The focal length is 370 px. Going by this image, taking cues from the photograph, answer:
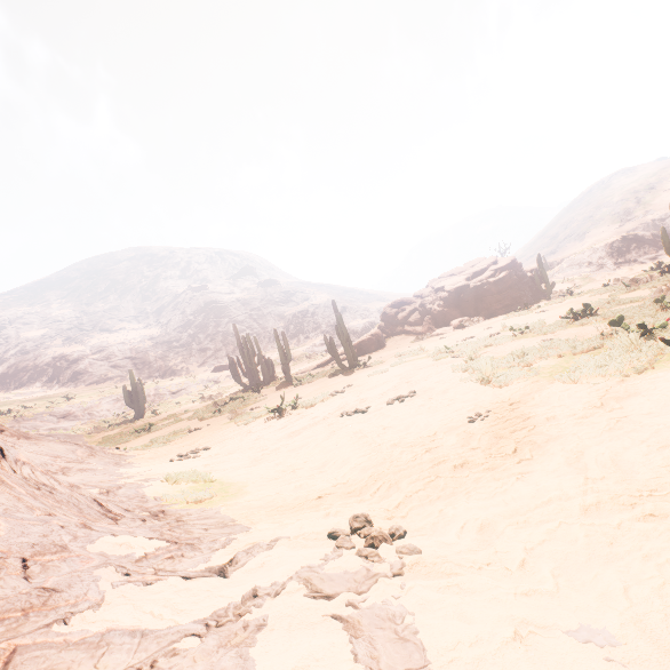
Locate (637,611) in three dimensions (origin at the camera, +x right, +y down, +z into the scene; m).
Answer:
(1.22, 1.11, 1.44)

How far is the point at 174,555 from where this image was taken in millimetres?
2109

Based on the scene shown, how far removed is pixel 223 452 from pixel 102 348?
67873 millimetres

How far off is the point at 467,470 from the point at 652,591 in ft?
7.01

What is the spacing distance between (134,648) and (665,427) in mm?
4096

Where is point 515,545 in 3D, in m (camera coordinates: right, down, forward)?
(1.04, 1.22, 2.08)

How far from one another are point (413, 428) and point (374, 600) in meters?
4.08

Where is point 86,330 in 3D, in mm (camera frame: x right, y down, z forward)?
(-48413, -744, 73219)

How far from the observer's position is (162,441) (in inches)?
522

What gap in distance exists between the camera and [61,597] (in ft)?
4.78

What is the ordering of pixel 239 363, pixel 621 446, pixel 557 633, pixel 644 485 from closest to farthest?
1. pixel 557 633
2. pixel 644 485
3. pixel 621 446
4. pixel 239 363

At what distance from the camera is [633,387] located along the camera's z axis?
173 inches

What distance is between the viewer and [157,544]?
2.28m

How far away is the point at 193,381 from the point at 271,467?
131ft

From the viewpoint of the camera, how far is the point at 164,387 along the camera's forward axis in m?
40.5

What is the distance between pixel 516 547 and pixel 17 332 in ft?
305

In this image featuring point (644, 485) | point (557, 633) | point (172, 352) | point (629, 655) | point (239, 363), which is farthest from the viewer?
point (172, 352)

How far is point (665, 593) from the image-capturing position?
151cm

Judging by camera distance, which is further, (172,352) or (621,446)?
(172,352)

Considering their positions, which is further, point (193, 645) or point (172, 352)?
point (172, 352)

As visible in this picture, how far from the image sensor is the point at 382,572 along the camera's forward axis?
187 centimetres

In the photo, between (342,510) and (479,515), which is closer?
(479,515)

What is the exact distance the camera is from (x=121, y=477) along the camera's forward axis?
5501mm
